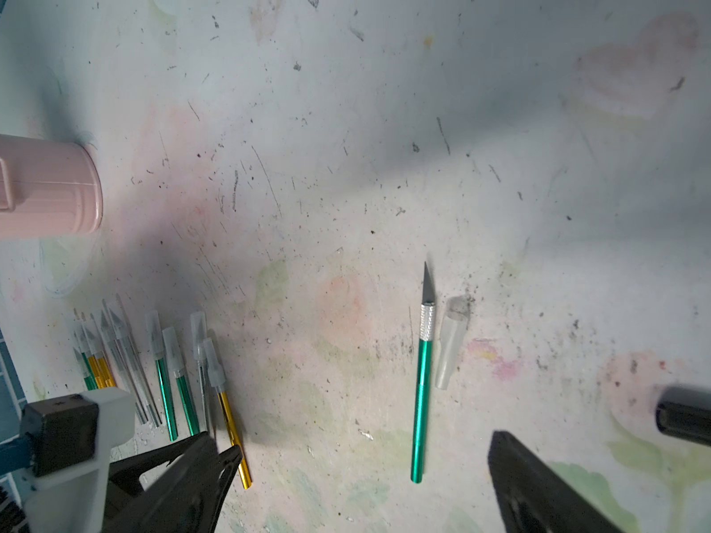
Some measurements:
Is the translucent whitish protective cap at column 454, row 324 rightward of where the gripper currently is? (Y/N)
Y
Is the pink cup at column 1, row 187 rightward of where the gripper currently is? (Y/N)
N
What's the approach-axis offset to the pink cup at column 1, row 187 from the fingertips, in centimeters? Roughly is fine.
19 cm
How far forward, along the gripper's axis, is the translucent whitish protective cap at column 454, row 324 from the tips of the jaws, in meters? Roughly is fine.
0.08 m
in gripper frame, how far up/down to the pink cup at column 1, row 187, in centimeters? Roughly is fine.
4 cm up
